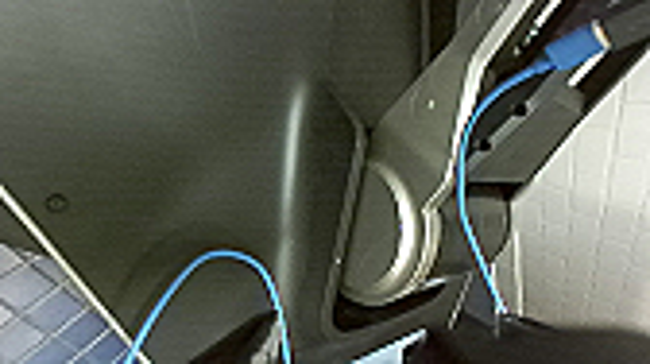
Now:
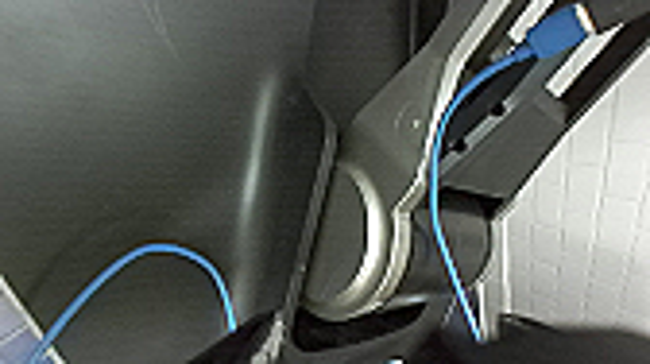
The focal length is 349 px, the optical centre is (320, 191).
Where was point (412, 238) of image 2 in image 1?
[441, 231]
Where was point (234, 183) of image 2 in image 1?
[272, 187]
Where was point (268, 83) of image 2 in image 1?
[299, 88]
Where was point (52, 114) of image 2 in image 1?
[115, 145]
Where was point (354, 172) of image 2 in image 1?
[384, 172]
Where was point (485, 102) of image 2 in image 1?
[509, 103]
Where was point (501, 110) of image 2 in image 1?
[523, 110]
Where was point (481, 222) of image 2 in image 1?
[501, 204]
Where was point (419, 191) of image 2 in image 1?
[448, 190]
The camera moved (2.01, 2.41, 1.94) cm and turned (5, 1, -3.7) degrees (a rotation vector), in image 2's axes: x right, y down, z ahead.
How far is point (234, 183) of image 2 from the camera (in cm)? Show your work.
In image 1: (272, 187)
Lens distortion: small
With the camera's turn undone = (272, 187) rotated by (-5, -1, 3.7) degrees = (265, 214)
Parallax in x = 265 - 234 = 31 px
Pixels from centre = 265 - 320 = -55 px
Depth = (focal length * move right - pixels from centre * move ahead) / parallax = (349 * 2.01 - (-55) * 1.94) / 31 = (701.49 - (-106.7)) / 31 = 808.19 / 31 = 26.1 cm
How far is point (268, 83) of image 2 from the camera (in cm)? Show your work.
In image 1: (299, 88)
Lens distortion: small
With the camera's turn undone = (299, 88) rotated by (-5, -1, 3.7) degrees = (299, 119)
Parallax in y = 119 - 83 = 36 px
Pixels from centre = 119 - 191 = -72 px
Depth = (focal length * move down - pixels from centre * move ahead) / parallax = (349 * 2.41 - (-72) * 1.94) / 36 = (841.09 - (-139.68)) / 36 = 980.77 / 36 = 27.2 cm
